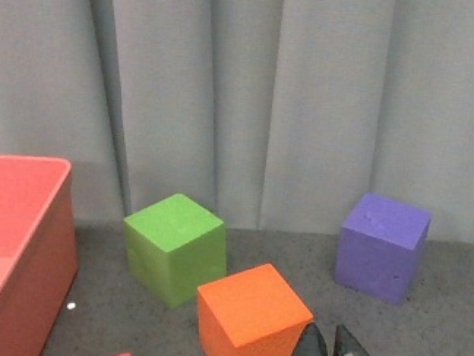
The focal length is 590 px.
Width-wise, the purple cube at (384,232) comes in at seven centimetres.
